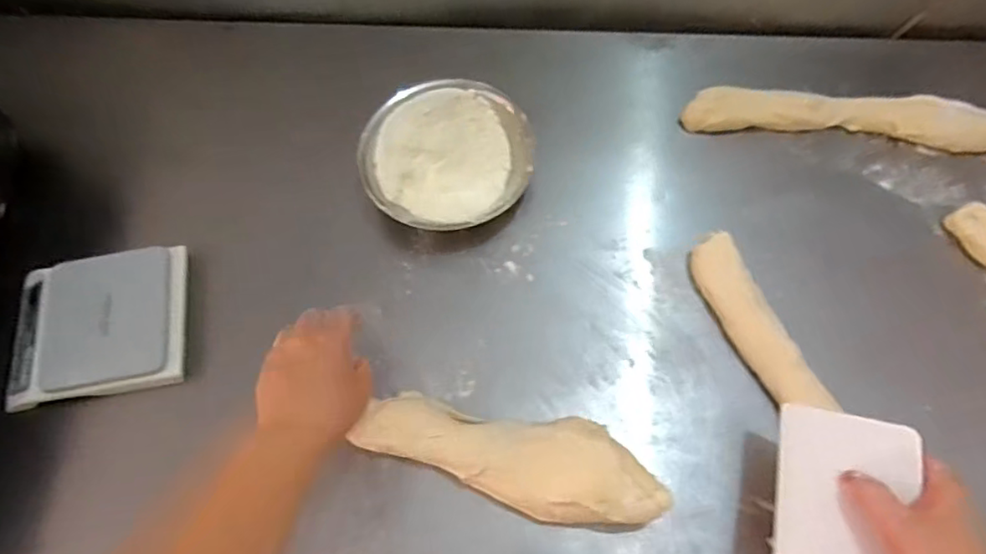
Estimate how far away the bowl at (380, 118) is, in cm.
68.6
